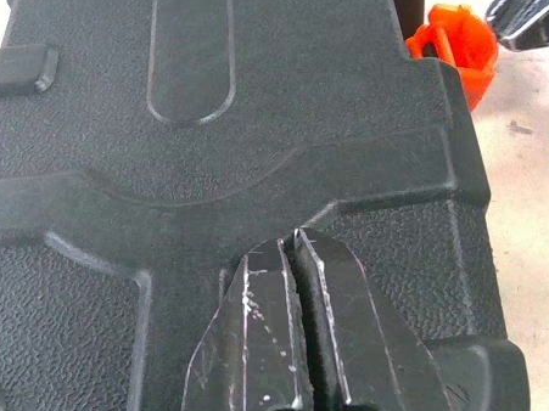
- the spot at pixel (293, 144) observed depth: 11.4 centimeters
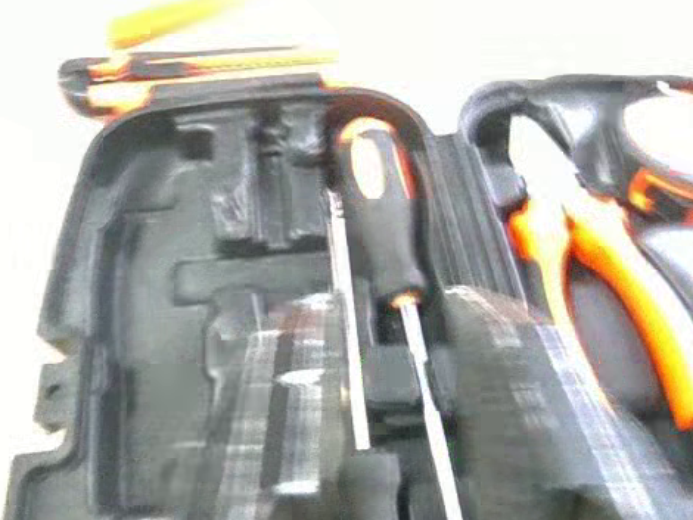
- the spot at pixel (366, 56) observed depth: 28.7 centimeters
